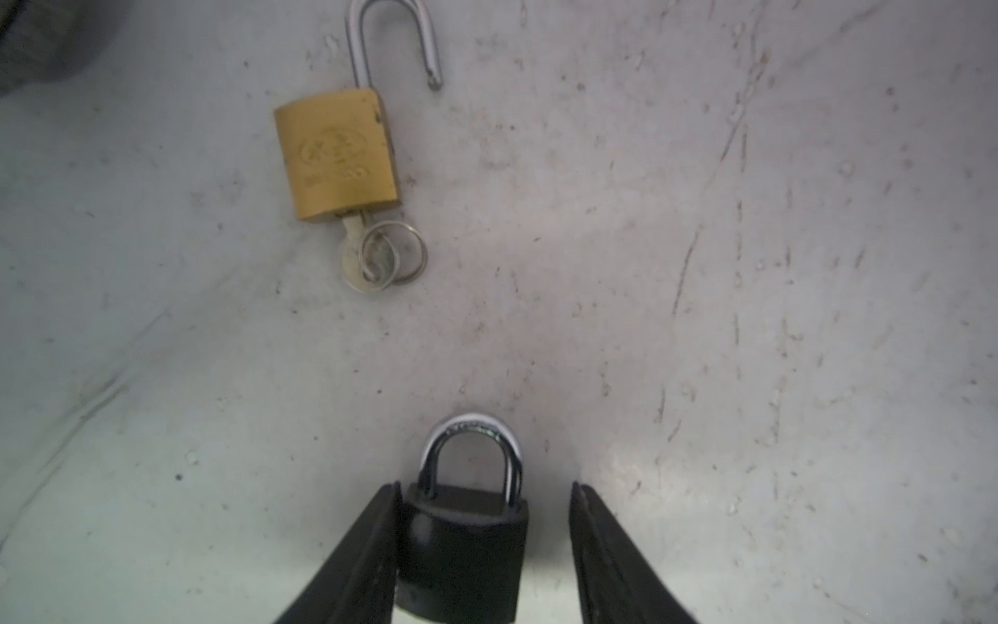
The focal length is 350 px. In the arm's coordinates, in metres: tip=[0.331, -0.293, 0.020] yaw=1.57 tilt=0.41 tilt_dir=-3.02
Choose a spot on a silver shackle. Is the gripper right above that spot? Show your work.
Silver shackle: pixel (480, 423)
Spot straight below the gripper: (487, 510)
Error right in the image ≈ -0.002 m
Error up in the image ≈ 0.021 m
Image right, in the arm's axes = (cos(yaw), sin(yaw)) = (cos(1.57), sin(1.57)) = (0.001, 1.000)
Image up, in the arm's axes = (-sin(yaw), cos(yaw)) = (-1.000, 0.001)
Move = error right * image right + error up * image up = -0.002 * (0.001, 1.000) + 0.021 * (-1.000, 0.001) = (-0.021, -0.002) m
Goal = tip + move = (0.331, -0.293) + (-0.021, -0.002) = (0.310, -0.295) m
Length of the move = sqrt((-0.021)^2 + (-0.002)^2) = 0.021 m
Lined up (within 0.02 m)? 0.021 >= 0.02, so no
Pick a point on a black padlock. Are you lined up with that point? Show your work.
Black padlock: pixel (462, 529)
Spot straight below the gripper: (487, 510)
Error right in the image ≈ -0.005 m
Error up in the image ≈ 0.003 m
Image right, in the arm's axes = (cos(yaw), sin(yaw)) = (cos(1.57), sin(1.57)) = (0.001, 1.000)
Image up, in the arm's axes = (-sin(yaw), cos(yaw)) = (-1.000, 0.001)
Move = error right * image right + error up * image up = -0.005 * (0.001, 1.000) + 0.003 * (-1.000, 0.001) = (-0.003, -0.005) m
Goal = tip + move = (0.331, -0.293) + (-0.003, -0.005) = (0.328, -0.298) m
Length of the move = sqrt((-0.003)^2 + (-0.005)^2) = 0.006 m
Lined up (within 0.02 m)? 0.006 < 0.02, so yes
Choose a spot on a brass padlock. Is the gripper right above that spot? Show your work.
Brass padlock: pixel (334, 135)
Spot straight below the gripper: (487, 510)
Error right in the image ≈ -0.034 m
Error up in the image ≈ 0.088 m
Image right, in the arm's axes = (cos(yaw), sin(yaw)) = (cos(1.57), sin(1.57)) = (0.001, 1.000)
Image up, in the arm's axes = (-sin(yaw), cos(yaw)) = (-1.000, 0.001)
Move = error right * image right + error up * image up = -0.034 * (0.001, 1.000) + 0.088 * (-1.000, 0.001) = (-0.088, -0.034) m
Goal = tip + move = (0.331, -0.293) + (-0.088, -0.034) = (0.243, -0.327) m
Length of the move = sqrt((-0.088)^2 + (-0.034)^2) = 0.094 m
Lined up (within 0.02 m)? 0.094 >= 0.02, so no
